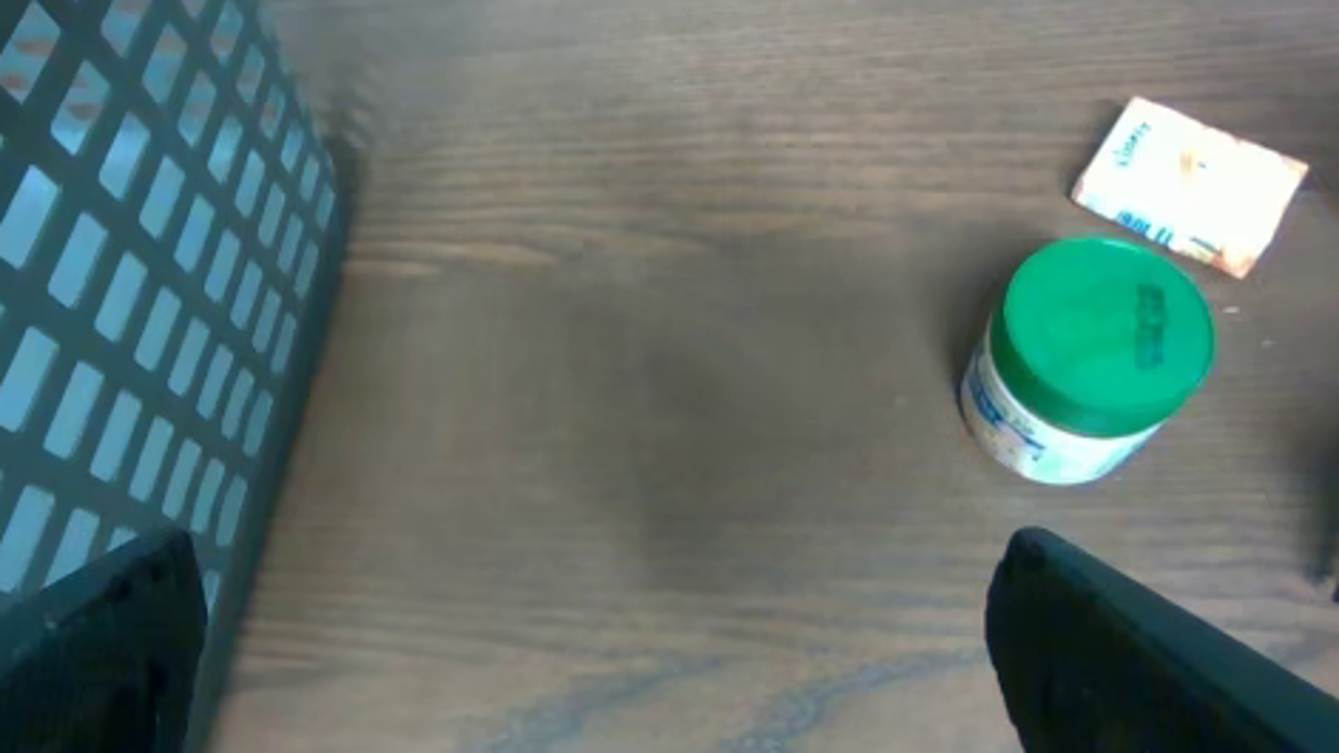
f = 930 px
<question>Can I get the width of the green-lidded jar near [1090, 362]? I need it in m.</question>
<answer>Approximately 0.06 m</answer>
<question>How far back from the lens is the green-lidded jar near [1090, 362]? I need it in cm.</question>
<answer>Approximately 30 cm</answer>
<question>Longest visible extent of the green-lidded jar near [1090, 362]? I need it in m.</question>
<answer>Approximately 0.10 m</answer>
